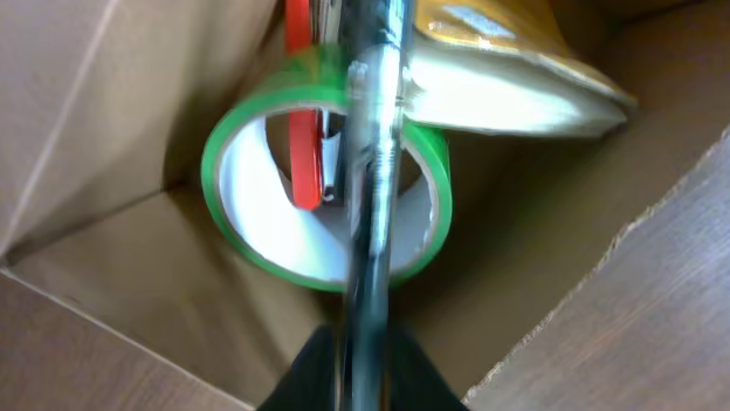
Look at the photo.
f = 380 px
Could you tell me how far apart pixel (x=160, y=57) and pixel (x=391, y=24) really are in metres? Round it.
0.08
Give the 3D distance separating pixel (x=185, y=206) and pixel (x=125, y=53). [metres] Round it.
0.09
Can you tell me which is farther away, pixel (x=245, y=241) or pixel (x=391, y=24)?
pixel (x=245, y=241)
